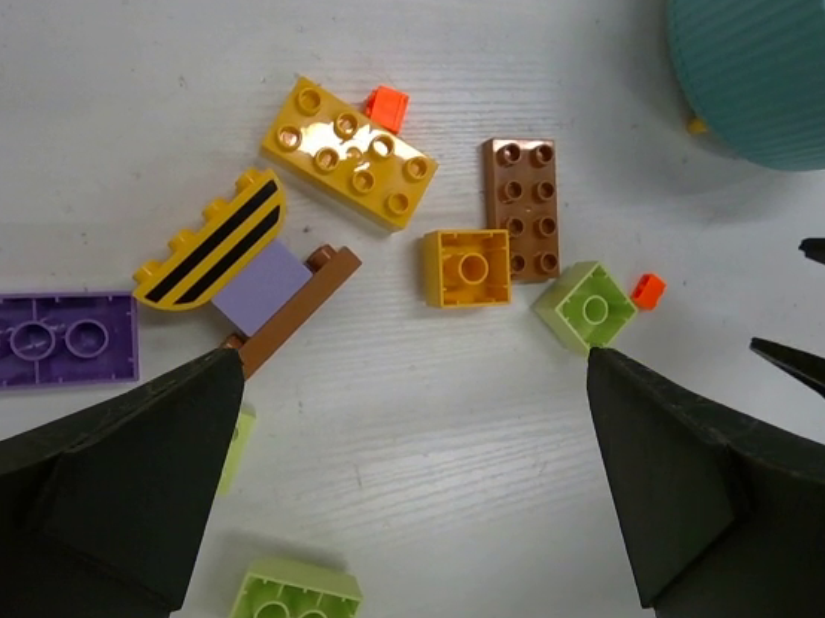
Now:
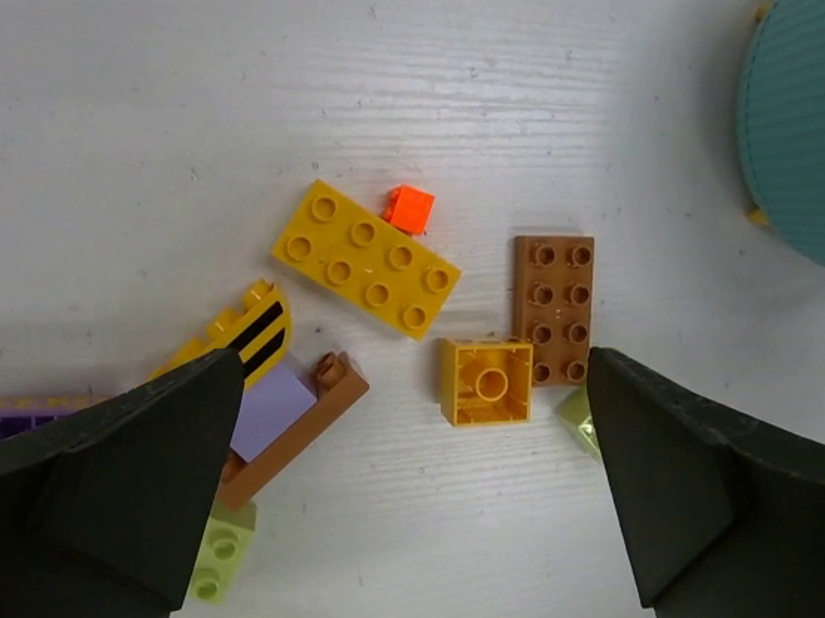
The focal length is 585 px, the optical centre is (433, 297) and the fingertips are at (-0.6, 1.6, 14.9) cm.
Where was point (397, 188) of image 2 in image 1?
[374, 90]
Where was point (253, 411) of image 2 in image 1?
[251, 289]
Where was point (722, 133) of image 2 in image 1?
[658, 56]
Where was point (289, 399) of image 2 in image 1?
[285, 275]
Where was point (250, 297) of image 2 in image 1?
[244, 179]
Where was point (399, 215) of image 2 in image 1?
[378, 111]
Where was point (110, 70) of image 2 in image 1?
out of view
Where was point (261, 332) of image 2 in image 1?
[256, 210]
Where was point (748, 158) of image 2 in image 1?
[684, 75]
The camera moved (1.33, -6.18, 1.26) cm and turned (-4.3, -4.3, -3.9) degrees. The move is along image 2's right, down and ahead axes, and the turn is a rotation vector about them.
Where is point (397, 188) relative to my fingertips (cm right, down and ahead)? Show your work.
Match in image 1: (374, 90)
Lens distortion: small
With the camera's turn undone = (374, 90) rotated by (4.3, 4.3, 3.9) degrees = (433, 38)
Parallax in y = 38 - 188 = -150 px
Pixels from centre = 38 - 297 = -259 px
Depth = (focal length · move down - pixels from centre · move ahead) / parallax = (585 · (-6.18) - (-259) · 1.26) / (-150) = (-3615.3 - (-326.34)) / (-150) = -3288.96 / (-150) = 21.9 cm
Right of the camera = (x - centre x) · depth / focal length = (397 - 433) · 21.9 / 585 = -1.3 cm
Down from the camera = (y - centre y) · depth / focal length = (188 - 297) · 21.9 / 585 = -4.1 cm
Offset = (right, down, depth) - fingertips = (-1.3, -4.1, 21.9) - (-0.6, 1.6, 14.9) = (-0.7, -5.7, 7.0) cm
Between the fingers? no
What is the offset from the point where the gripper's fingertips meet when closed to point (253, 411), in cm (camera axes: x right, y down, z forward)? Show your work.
Match in image 1: (251, 289)
Lens distortion: small
With the camera's turn undone = (251, 289) rotated by (4.3, 4.3, 3.9) degrees = (300, 235)
Parallax in y = 235 - 411 = -176 px
Pixels from centre = 235 - 297 = -62 px
Depth = (focal length · move down - pixels from centre · move ahead) / parallax = (585 · (-6.18) - (-62) · 1.26) / (-176) = (-3615.3 - (-78.12)) / (-176) = -3537.18 / (-176) = 20.1 cm
Right of the camera = (x - centre x) · depth / focal length = (253 - 433) · 20.1 / 585 = -6.2 cm
Down from the camera = (y - centre y) · depth / focal length = (411 - 297) · 20.1 / 585 = 3.9 cm
Offset = (right, down, depth) - fingertips = (-6.2, 3.9, 20.1) - (-0.6, 1.6, 14.9) = (-5.6, 2.3, 5.2) cm
Between the fingers? no
